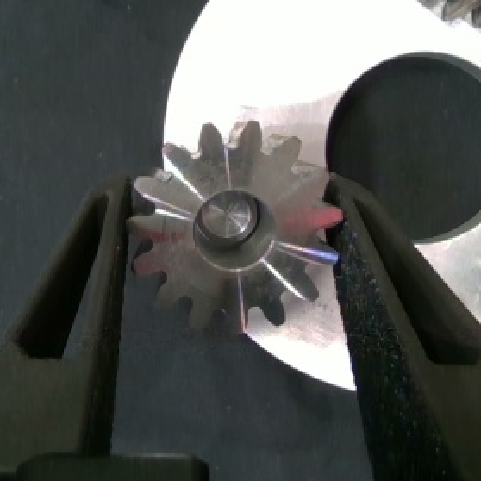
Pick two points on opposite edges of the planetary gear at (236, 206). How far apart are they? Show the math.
True size ~ 3.6 cm
Edges: (222, 309), (249, 123)
Size in the image = sqrt((249 - 222)**2 + (309 - 123)**2) = 188 px
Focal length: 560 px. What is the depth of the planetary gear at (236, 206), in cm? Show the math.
Distance from the camera = focal length * true size / size in the image = 560 * 3.6 / 188 = 10.7 cm
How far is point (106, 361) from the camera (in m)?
0.083
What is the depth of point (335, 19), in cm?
15.0
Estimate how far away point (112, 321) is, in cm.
9.0
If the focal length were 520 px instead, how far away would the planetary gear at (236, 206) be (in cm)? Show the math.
Distance from the camera = focal length * true size / size in the image = 520 * 3.6 / 188 = 10.0 cm
